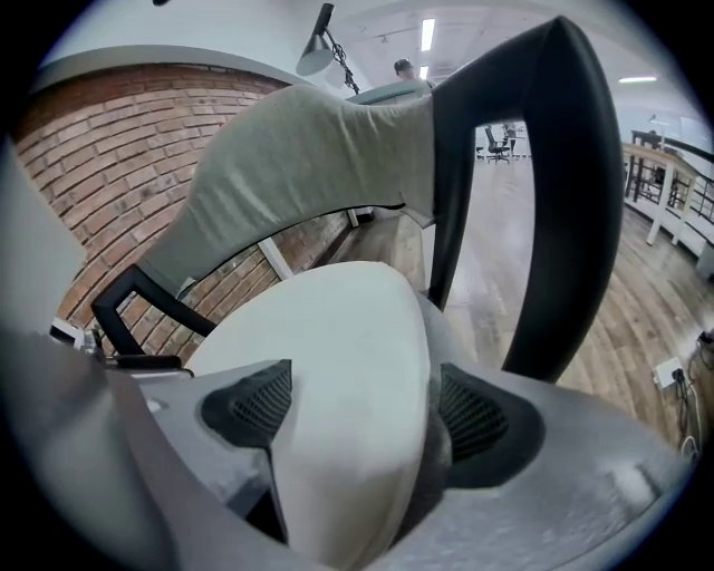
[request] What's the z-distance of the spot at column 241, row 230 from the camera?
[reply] About 28.8 centimetres
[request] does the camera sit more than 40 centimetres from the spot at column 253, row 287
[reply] Yes
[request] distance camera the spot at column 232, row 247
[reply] About 29.2 centimetres
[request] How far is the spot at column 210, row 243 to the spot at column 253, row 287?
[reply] About 49.9 centimetres
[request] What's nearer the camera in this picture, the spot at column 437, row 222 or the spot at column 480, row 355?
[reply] The spot at column 437, row 222
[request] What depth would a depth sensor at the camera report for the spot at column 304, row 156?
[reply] About 23.4 centimetres
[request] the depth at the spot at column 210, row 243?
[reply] About 26.4 centimetres
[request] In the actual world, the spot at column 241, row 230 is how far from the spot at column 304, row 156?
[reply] About 18.5 centimetres
